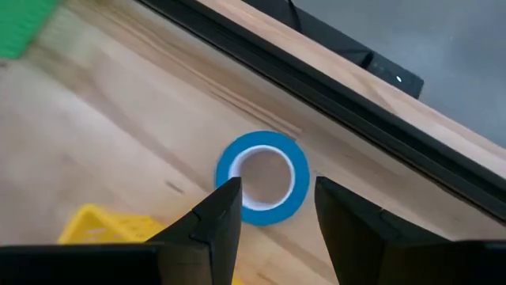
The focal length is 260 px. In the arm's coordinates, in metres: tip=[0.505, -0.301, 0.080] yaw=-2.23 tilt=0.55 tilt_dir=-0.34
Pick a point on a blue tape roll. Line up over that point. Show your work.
Blue tape roll: at (263, 177)
Going straight down, the gripper lands at: (290, 185)
Error right in the image ≈ -0.020 m
Error up in the image ≈ 0.006 m
Image right, in the arm's axes = (cos(yaw), sin(yaw)) = (cos(-2.23), sin(-2.23)) = (-0.612, -0.790)
Image up, in the arm's axes = (-sin(yaw), cos(yaw)) = (0.790, -0.612)
Move = error right × image right + error up × image up = -0.020 × (-0.612, -0.790) + 0.006 × (0.790, -0.612) = (0.017, 0.012) m
New position = tip + move = (0.505, -0.301) + (0.017, 0.012) = (0.522, -0.289) m
Length of the move = √(0.017² + 0.012²) = 0.021 m
Lined up already (within 0.02 m)? 0.021 ≥ 0.02, so no
